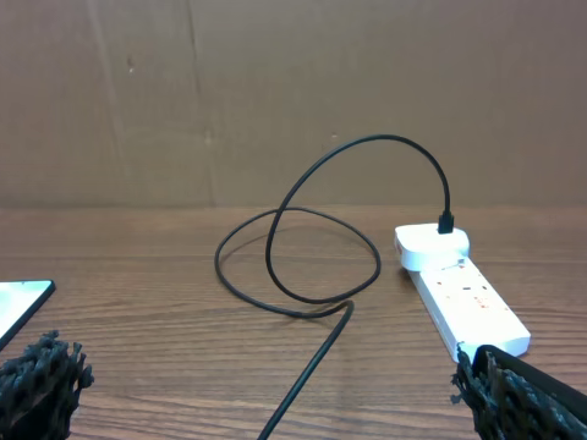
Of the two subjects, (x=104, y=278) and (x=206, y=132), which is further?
(x=206, y=132)

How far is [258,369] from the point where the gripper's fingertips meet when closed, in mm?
254

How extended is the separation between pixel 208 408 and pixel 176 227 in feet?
1.093

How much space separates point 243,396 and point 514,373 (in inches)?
10.37

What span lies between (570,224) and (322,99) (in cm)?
37.8

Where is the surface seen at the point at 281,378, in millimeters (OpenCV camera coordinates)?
(-10, 129, 322)

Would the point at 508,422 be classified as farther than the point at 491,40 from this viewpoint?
No

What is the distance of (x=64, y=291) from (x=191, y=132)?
28.9 cm

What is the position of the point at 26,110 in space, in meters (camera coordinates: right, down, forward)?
(-0.424, -0.174, 0.607)

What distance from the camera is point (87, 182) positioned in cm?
65.3

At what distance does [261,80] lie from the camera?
1.844 feet

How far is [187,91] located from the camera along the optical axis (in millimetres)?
576

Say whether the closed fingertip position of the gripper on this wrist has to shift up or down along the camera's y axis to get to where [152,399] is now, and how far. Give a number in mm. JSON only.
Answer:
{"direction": "down", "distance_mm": 106}

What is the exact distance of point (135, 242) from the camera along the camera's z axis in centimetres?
54.4

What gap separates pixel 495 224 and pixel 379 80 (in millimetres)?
255

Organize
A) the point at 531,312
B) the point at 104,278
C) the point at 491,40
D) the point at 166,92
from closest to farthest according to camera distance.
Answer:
the point at 531,312 < the point at 104,278 < the point at 491,40 < the point at 166,92

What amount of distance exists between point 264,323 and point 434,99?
0.390 m

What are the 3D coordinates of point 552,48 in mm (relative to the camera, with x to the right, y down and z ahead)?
(333, -222, 519)

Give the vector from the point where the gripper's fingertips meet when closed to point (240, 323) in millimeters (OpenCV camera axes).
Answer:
(-48, 66, 290)

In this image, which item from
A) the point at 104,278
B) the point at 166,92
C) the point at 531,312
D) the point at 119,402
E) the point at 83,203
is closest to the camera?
the point at 119,402

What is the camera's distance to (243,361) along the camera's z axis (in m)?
0.340

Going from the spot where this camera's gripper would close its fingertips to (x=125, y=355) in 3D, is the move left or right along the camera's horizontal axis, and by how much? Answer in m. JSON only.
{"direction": "left", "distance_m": 0.147}

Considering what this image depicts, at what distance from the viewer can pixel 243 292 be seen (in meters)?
0.431

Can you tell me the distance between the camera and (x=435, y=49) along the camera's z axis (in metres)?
0.529

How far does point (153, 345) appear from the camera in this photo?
1.185 feet

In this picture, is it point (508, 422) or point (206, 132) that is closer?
point (508, 422)

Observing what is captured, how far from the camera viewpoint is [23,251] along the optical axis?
53.3cm
